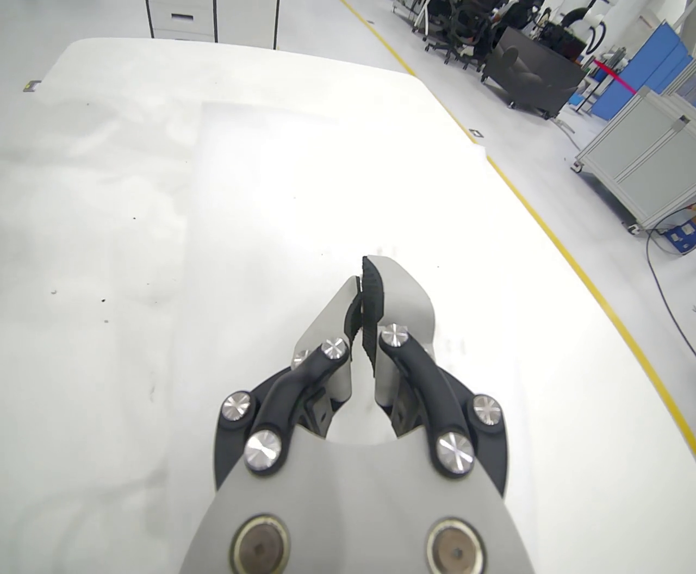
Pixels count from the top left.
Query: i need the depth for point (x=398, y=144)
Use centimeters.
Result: Around 37 cm.
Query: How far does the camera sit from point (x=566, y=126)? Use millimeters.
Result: Roughly 3479 mm from the viewpoint.
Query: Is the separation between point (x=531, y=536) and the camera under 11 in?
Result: yes
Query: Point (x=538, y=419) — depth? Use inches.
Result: 8 in.
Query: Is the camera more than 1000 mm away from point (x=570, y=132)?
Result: yes
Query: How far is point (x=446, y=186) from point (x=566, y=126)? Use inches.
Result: My estimate is 184 in.
